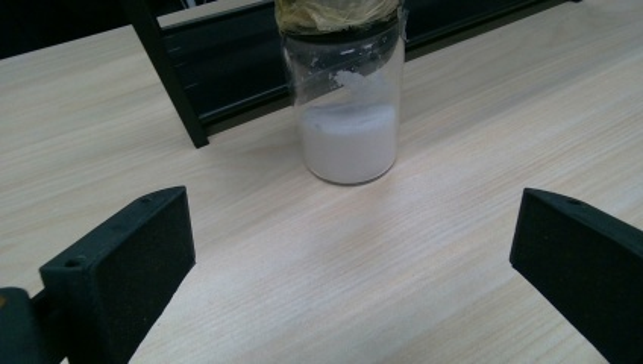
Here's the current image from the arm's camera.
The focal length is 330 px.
will need to grip the jar seen at <345, 64>, how wide is it
Just about 76 millimetres.
